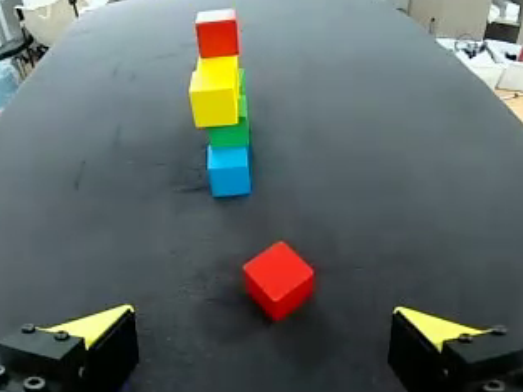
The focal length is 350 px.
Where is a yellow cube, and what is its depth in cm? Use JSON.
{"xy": [214, 85], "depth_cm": 22.8}
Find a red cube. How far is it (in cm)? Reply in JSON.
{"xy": [218, 25], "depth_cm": 24.1}
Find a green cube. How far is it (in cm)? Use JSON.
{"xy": [221, 135], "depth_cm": 26.3}
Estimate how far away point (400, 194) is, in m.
0.27
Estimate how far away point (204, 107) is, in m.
0.23
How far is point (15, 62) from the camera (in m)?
1.80
